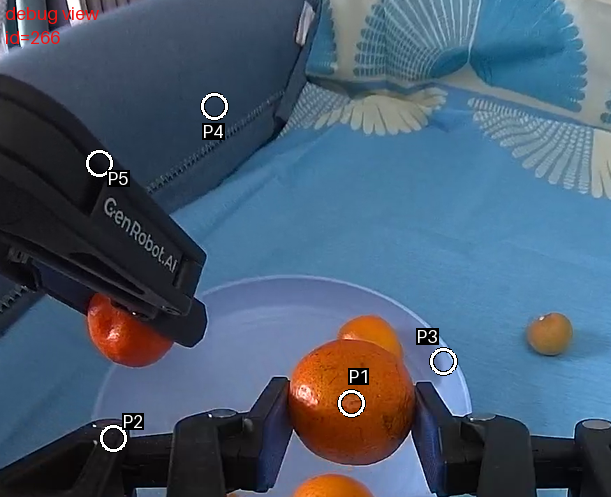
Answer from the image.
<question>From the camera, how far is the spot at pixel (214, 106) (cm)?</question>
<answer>47.2 centimeters from the camera.</answer>
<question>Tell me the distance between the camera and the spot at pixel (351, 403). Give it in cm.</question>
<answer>Its depth is about 11.5 centimeters.</answer>
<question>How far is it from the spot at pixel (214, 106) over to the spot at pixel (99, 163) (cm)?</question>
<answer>It's about 39.1 centimeters.</answer>
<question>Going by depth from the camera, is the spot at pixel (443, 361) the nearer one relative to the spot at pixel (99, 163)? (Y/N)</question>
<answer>N.</answer>
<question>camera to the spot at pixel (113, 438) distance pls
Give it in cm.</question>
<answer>The camera is 8.5 centimeters from the spot at pixel (113, 438).</answer>
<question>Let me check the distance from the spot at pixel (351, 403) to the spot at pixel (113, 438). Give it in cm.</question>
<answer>The distance is about 5.4 centimeters.</answer>
